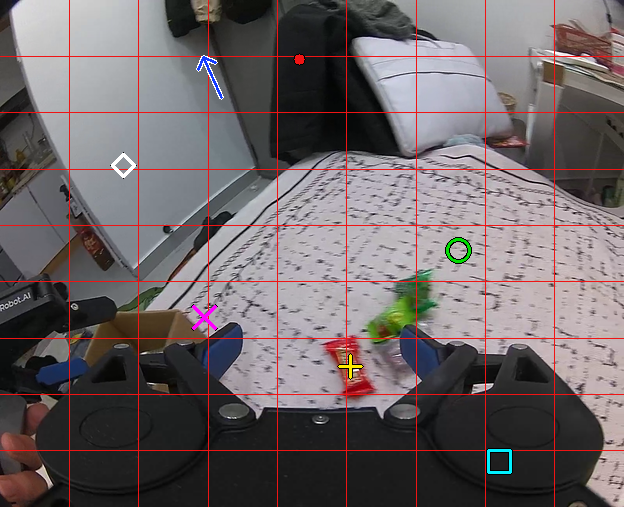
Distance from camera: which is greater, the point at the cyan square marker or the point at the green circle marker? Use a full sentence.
Comparing the point at the green circle marker and the point at the cyan square marker, the more distant object is the point at the green circle marker.

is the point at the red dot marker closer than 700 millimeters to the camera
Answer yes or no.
Yes.

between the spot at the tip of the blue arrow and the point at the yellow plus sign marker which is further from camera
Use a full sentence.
Of the pair the spot at the tip of the blue arrow and the point at the yellow plus sign marker, the one farther out is the spot at the tip of the blue arrow.

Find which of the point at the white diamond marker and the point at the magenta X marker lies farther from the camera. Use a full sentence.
Looking at the point at the white diamond marker and the point at the magenta X marker, the one further back is the point at the white diamond marker.

